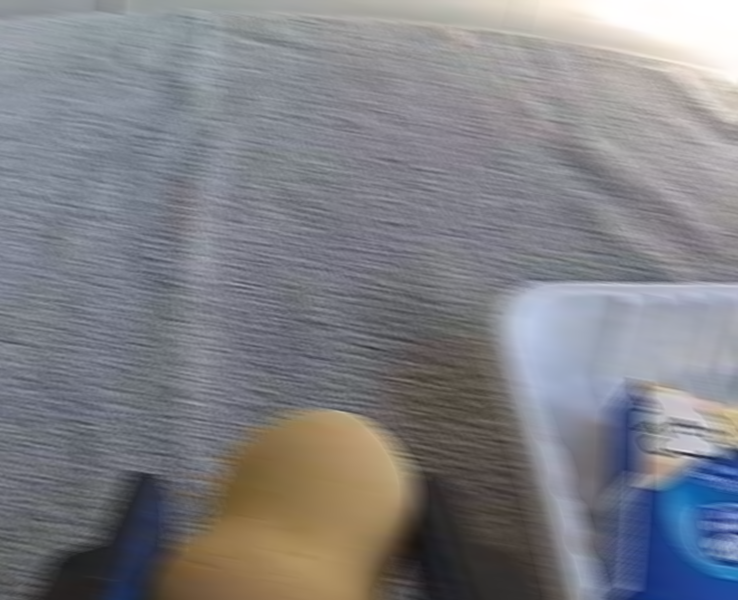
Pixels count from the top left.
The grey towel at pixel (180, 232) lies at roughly 9 inches from the camera.
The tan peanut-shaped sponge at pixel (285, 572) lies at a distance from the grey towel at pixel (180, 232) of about 7 inches.
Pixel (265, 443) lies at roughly 4 inches from the camera.
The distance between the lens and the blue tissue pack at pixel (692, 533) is 6 inches.
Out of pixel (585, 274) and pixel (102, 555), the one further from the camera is pixel (585, 274).
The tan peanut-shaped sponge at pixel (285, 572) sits 3 inches from the camera.
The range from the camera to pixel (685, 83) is 16 inches.
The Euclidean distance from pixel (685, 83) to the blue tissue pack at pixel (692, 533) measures 13 inches.
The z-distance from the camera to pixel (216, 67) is 13 inches.
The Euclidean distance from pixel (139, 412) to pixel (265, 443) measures 4 inches.
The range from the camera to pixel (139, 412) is 7 inches.
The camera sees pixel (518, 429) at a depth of 7 inches.
